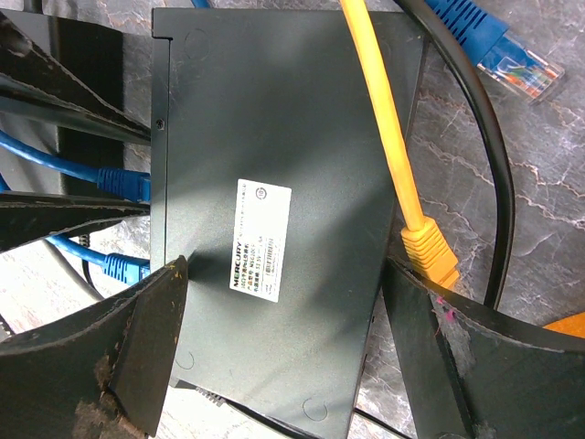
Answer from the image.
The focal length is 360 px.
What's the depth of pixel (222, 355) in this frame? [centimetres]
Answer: It's 15.6 cm away.
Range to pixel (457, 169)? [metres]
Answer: Roughly 0.130 m.
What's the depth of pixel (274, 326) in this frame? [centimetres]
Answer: It's about 14.4 cm away.
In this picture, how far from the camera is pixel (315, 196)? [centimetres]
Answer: Depth: 12.5 cm.
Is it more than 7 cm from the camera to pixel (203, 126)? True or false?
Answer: True.
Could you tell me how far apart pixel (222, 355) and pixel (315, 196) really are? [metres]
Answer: Just about 0.084 m.
